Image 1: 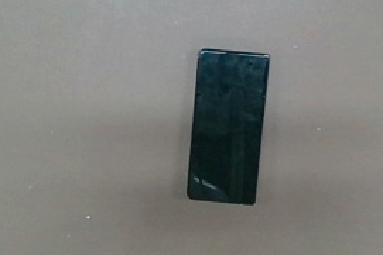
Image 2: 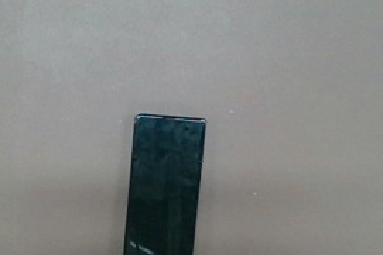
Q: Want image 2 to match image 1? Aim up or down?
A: down
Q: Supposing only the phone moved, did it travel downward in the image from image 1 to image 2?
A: yes
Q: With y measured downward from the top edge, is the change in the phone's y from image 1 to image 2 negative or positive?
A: positive
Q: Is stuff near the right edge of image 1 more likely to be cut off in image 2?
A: no
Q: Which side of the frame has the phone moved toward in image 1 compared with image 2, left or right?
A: right
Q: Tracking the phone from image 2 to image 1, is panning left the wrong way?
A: yes
